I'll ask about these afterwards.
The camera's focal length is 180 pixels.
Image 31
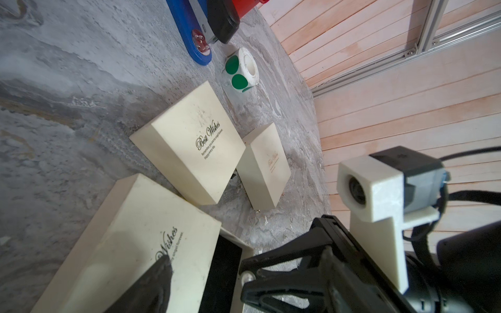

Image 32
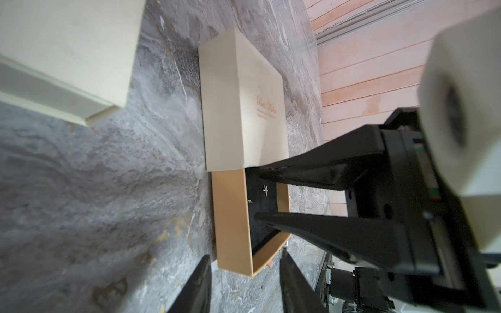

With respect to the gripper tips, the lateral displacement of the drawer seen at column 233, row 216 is 0.9 cm to the left.
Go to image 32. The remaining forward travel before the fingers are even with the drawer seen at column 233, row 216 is 3.2 cm.
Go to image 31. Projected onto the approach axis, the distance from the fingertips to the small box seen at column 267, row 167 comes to 14.6 cm.
